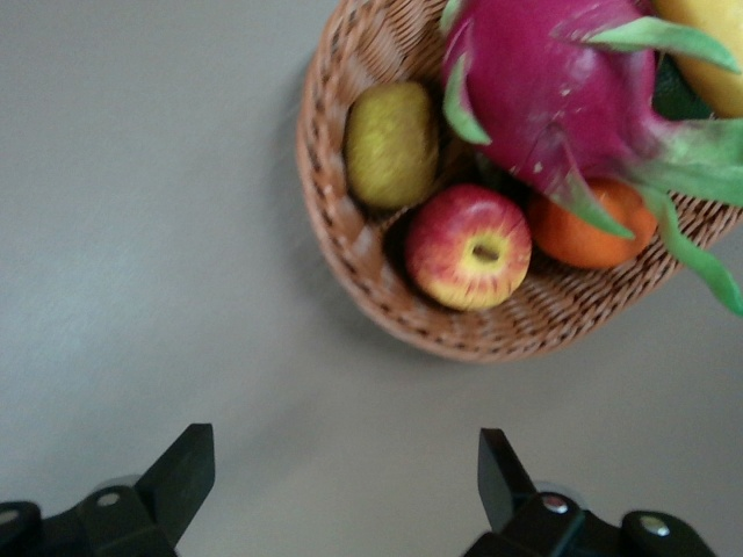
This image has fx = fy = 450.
Operator: If you faced the camera, which of your ears, left or right, would be farther from the magenta dragon fruit at (550, 78)?
Robot: Right.
Operator: Is the small orange fruit at (561, 234) closer to the image's left edge than to its right edge?
Robot: No.
